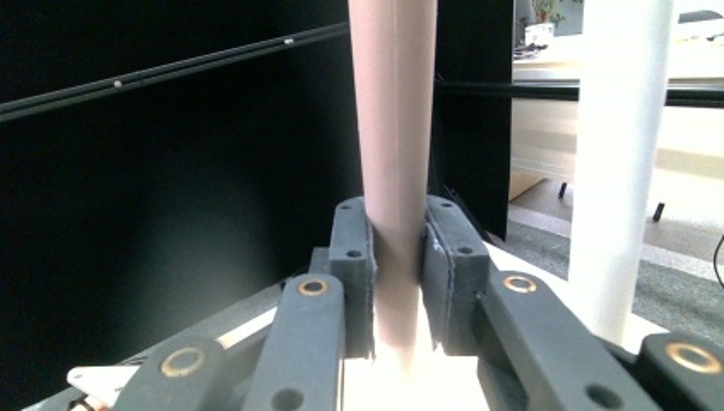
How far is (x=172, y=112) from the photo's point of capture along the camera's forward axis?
44.43 inches

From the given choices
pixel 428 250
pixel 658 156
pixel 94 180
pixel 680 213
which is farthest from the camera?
pixel 680 213

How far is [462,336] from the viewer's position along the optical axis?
8.1 cm

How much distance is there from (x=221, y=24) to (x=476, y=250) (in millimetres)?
1276

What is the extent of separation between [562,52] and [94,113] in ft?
5.46

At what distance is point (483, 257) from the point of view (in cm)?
7.6

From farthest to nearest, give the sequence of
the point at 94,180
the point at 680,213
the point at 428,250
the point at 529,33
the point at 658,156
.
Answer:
1. the point at 529,33
2. the point at 680,213
3. the point at 658,156
4. the point at 94,180
5. the point at 428,250

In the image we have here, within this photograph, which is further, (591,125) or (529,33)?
(529,33)

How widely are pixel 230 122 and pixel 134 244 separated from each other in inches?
19.63

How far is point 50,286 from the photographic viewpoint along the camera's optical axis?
110.5cm

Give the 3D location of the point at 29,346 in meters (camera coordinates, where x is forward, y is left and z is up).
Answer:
(1.129, 1.016, -0.433)

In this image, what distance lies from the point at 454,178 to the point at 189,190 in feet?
3.29

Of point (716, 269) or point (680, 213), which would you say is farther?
point (680, 213)

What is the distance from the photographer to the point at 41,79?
95.4 centimetres

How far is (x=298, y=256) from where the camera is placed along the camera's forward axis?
1534 mm

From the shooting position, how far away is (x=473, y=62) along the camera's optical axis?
1.26 m

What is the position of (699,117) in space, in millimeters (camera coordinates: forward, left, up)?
(1110, -1008, 264)

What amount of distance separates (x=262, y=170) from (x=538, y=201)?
139.4 centimetres

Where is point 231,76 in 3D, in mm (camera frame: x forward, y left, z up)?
(1185, 416, 414)

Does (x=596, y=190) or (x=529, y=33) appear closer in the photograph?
(x=596, y=190)

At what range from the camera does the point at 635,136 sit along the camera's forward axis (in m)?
0.10

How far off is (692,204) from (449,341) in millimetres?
1543

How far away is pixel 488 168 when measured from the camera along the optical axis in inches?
54.34
